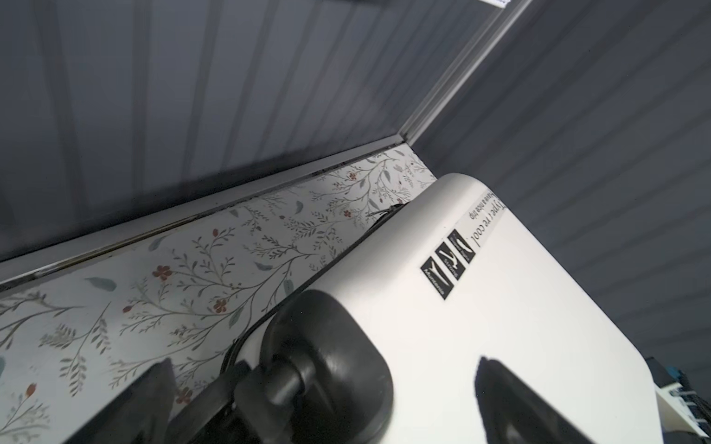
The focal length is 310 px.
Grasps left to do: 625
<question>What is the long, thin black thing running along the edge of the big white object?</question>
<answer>A cable</answer>
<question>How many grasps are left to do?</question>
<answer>625 grasps</answer>
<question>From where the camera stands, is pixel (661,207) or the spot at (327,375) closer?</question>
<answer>spot at (327,375)</answer>
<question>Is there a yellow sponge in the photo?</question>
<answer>No, there isn't</answer>
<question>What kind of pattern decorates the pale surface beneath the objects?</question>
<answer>A floral pattern with leafy sprigs</answer>
